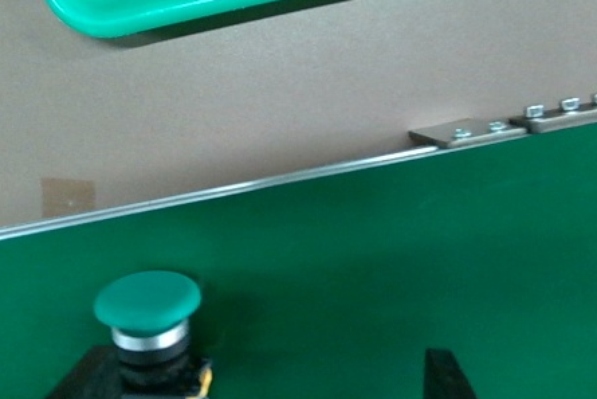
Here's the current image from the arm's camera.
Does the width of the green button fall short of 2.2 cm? no
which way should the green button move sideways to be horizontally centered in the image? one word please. right
